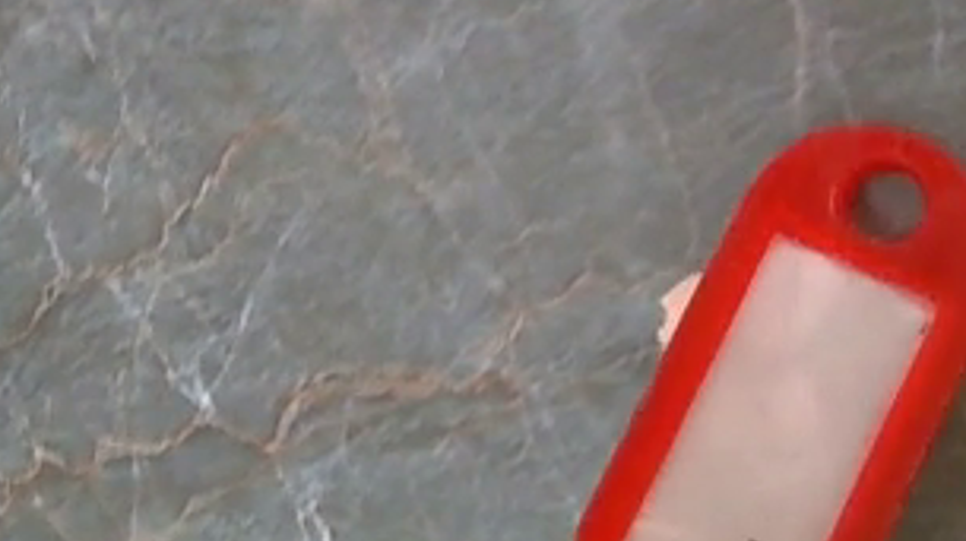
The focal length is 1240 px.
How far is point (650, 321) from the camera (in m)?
0.112
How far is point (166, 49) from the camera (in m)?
0.125
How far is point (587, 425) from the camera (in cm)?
11.6
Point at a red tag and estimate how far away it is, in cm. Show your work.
Position in the image: (790, 416)
Edge pixels: (663, 361), (912, 480)
Apparent size = sqrt((912 - 663)**2 + (480 - 361)**2) = 276 px
True size ~ 2.1 cm
Distance = focal length * true size / apparent size = 1240 * 2.1 / 276 = 9.4 cm
